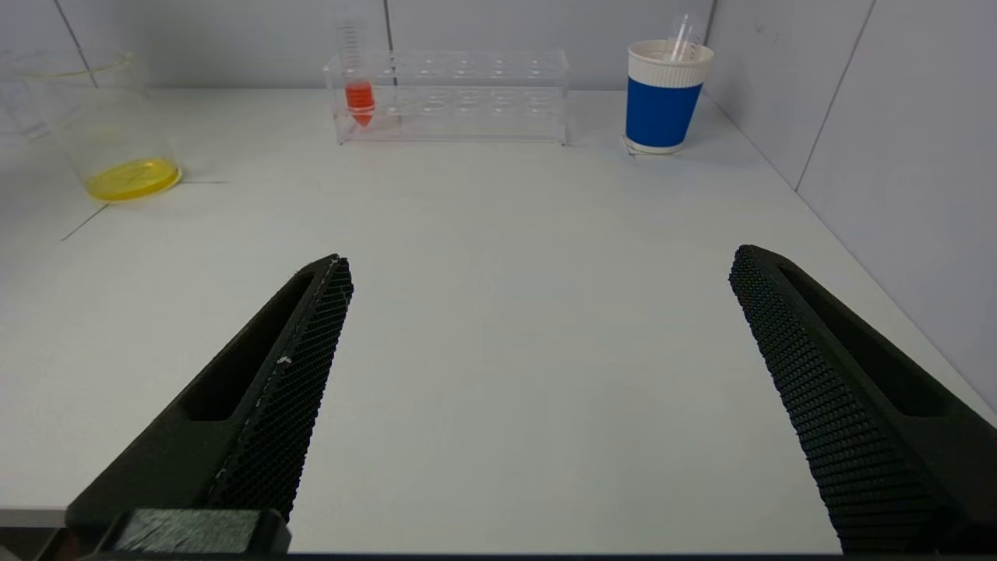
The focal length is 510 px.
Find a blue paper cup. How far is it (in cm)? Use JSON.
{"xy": [666, 82], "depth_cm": 45.2}
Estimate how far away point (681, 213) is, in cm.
41.9
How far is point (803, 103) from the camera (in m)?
0.436
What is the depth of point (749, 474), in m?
0.235
